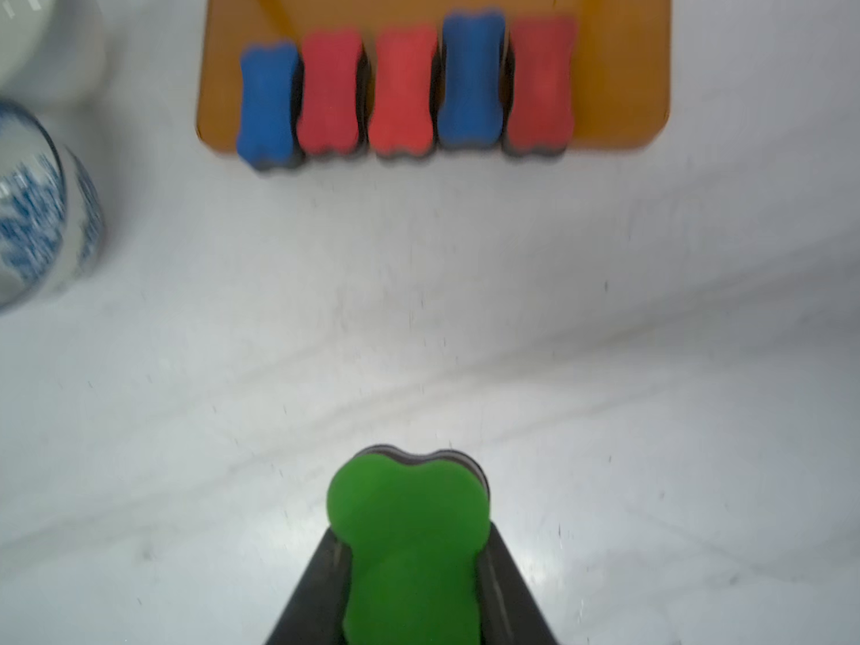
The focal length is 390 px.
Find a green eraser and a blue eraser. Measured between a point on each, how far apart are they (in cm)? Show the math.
Green eraser: at (408, 514), depth ≈ 7.9 cm
Blue eraser: at (470, 115), depth ≈ 21.7 cm
Offset in the image plane ≈ 14.9 cm
Depth offset = 21.7 - 7.9 = 13.8 cm
Total distance = √(offset in the image plane² + depth offset²) = √(14.9² + 13.8²) = 20.3 cm
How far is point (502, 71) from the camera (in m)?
0.220
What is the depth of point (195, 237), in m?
0.271
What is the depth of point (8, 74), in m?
0.224
